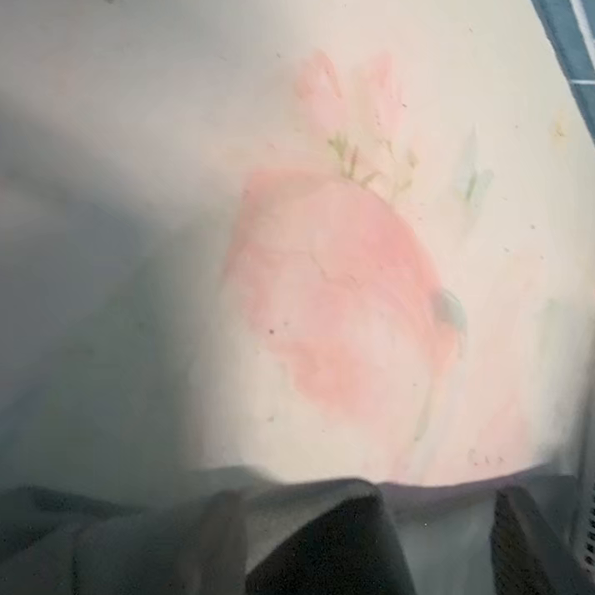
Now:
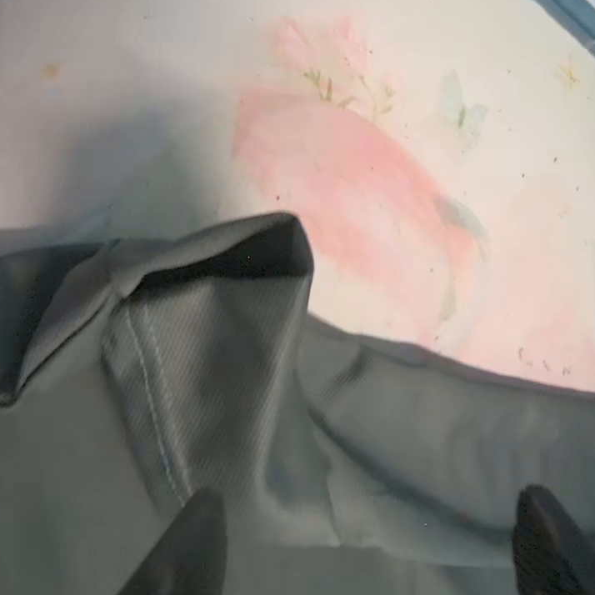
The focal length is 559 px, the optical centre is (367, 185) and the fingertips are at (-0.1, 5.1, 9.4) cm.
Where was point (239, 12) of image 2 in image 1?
[262, 42]
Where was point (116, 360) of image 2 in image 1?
out of view
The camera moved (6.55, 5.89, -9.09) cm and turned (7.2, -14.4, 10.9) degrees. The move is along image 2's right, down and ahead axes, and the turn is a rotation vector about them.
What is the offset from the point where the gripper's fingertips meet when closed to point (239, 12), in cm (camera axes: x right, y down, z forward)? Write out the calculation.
Same point in image 1: (262, 42)
Lens distortion: small
Without the rotation = (262, 42) rotated by (-7.2, 14.4, -10.9) degrees = (386, 125)
Disparity in x = 386 − 239 = 147 px
Pixels from centre = 386 − 367 = 19 px
Depth = (focal length × move right − pixels from centre × move ahead) / disparity = (559 × 6.55 − 19 × (-9.09)) / 147 = (3661.45 − (-172.71)) / 147 = 3834.16 / 147 = 26.1 cm
Right of the camera ≈ -6.0 cm
Down from the camera ≈ -7.6 cm
Offset = (right, down, depth) − fingertips = (-6.0, -7.6, 26.1) − (-0.1, 5.1, 9.4) = (-5.9, -12.7, 16.7) cm
Between the fingers? no
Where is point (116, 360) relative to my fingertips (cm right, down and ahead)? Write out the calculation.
Same point in image 1: out of view, so can't triangulate
Depth ≈ 19.7 cm
Right of the camera ≈ -8.8 cm
Down from the camera ≈ 5.7 cm
Offset = (right, down, depth) − fingertips = (-8.8, 5.7, 19.7) − (-0.1, 5.1, 9.4) = (-8.7, 0.6, 10.3) cm
Between the fingers? no
